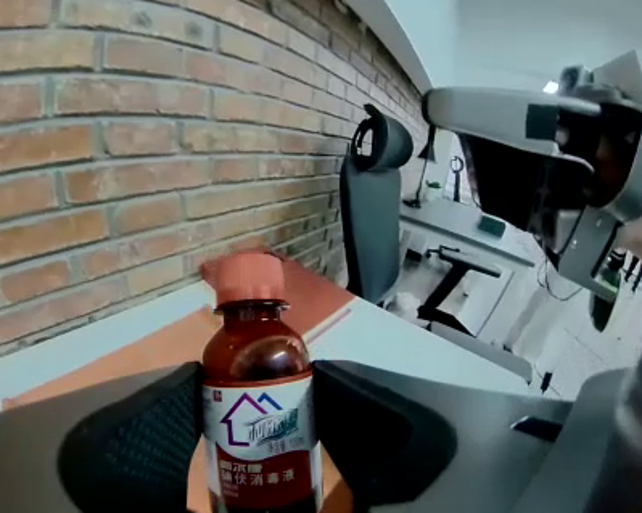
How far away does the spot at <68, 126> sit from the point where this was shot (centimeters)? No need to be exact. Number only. 16
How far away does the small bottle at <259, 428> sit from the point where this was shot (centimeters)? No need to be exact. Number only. 7
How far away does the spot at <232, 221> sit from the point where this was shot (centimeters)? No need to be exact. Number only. 46
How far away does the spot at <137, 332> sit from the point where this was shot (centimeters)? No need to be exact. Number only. 29
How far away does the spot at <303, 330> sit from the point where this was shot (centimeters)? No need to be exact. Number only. 34
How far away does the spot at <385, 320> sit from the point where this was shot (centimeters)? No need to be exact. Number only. 45
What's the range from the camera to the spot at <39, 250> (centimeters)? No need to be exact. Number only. 17
